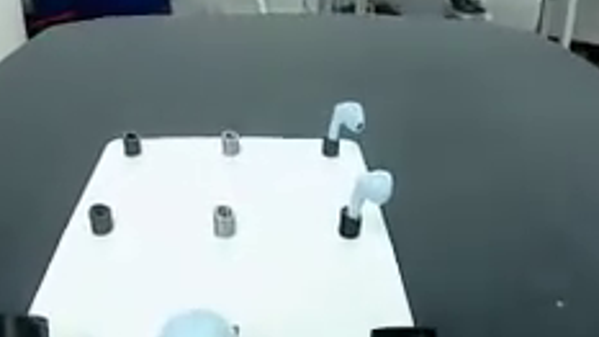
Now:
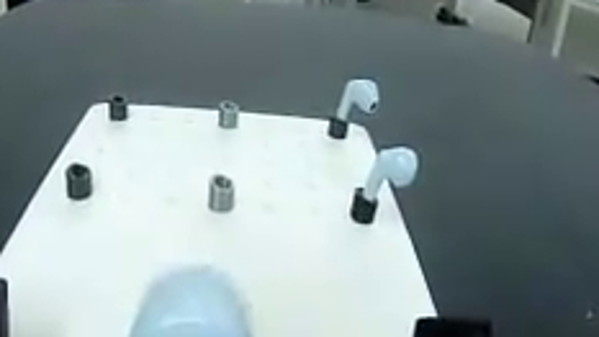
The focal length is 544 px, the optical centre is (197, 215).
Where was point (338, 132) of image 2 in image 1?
[330, 151]
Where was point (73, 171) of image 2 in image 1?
[95, 210]
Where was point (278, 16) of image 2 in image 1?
[280, 32]
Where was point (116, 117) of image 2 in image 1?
[131, 153]
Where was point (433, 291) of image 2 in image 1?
[409, 294]
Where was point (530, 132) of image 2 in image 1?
[521, 129]
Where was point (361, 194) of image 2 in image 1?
[346, 212]
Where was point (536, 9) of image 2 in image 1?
out of view
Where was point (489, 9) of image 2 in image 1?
out of view
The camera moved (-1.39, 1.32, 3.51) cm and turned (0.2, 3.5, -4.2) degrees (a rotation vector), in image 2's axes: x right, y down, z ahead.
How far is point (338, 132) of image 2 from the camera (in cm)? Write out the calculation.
In image 1: (330, 151)
Lens distortion: small
Corrected for the turn = (330, 151) rotated by (-0.2, -3.5, 4.2) degrees = (299, 162)
Parallax in x = 299 - 338 = -39 px
Pixels from centre = 299 - 197 = 102 px
Depth = (focal length * move right - pixels from centre * move ahead) / parallax = (544 * (-1.39) - 102 * 3.51) / (-39) = (-756.16 - 358.02) / (-39) = -1114.18 / (-39) = 28.6 cm
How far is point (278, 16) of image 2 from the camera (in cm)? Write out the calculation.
In image 1: (280, 32)
Lens distortion: too large to triangulate
Depth: about 56.1 cm
